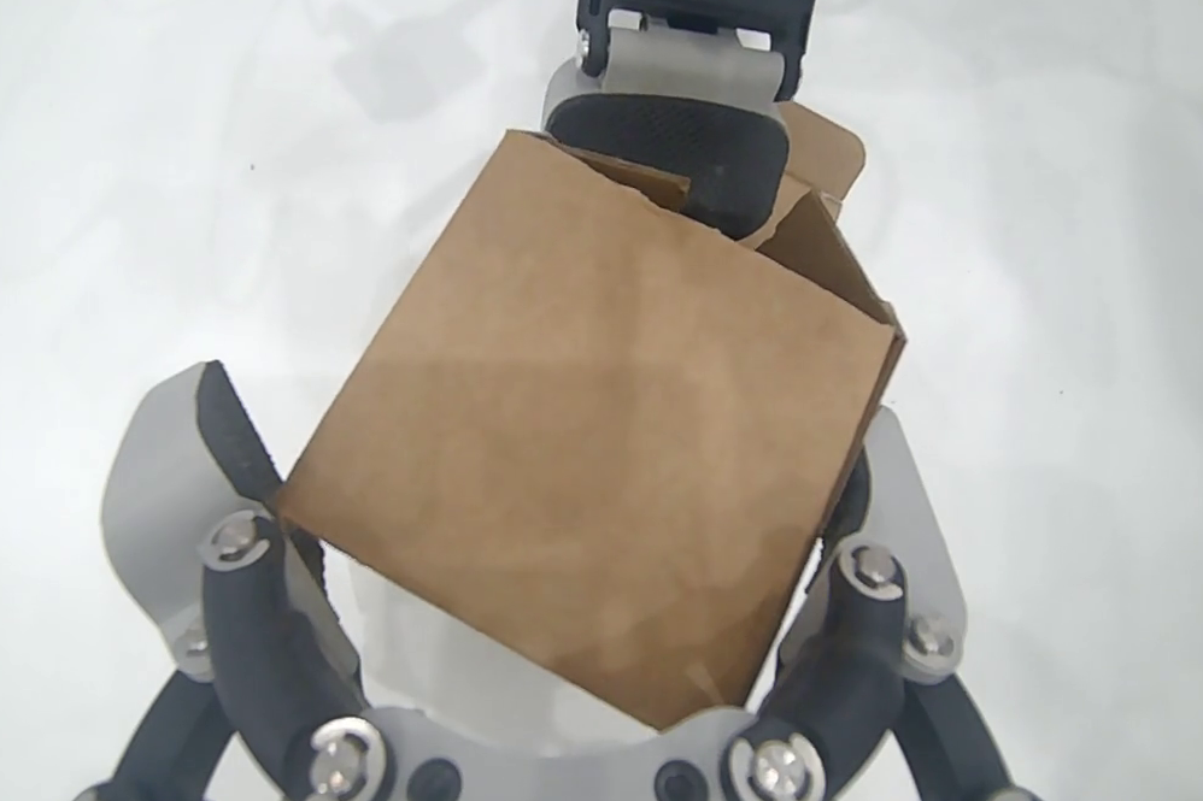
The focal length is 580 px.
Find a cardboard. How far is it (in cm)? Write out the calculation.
Location: (597, 436)
Edges: (432, 251), (842, 481)
Apparent size = √((842 − 432)² + (481 − 251)²) = 470 px
Real size ≈ 8.0 cm
Depth = focal length × real size / apparent size = 580 × 8.0 / 470 = 9.9 cm
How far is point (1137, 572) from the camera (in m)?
0.18
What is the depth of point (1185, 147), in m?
0.22
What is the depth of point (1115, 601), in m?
0.17
